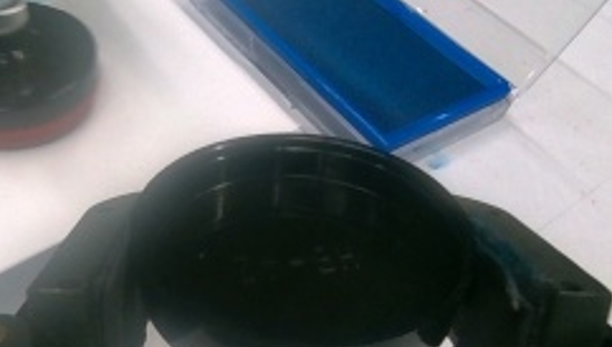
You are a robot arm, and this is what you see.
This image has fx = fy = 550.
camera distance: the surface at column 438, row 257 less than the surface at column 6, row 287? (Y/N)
Y
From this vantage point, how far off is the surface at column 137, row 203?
Roughly 95 mm.
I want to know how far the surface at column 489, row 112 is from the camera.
It's 252 mm away.
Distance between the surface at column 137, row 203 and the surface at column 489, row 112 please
About 194 mm apart.
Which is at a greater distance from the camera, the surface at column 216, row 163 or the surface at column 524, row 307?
Looks like the surface at column 216, row 163.
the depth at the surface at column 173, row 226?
Close to 100 mm.
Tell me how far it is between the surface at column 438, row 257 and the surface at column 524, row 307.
About 22 mm, straight-line.
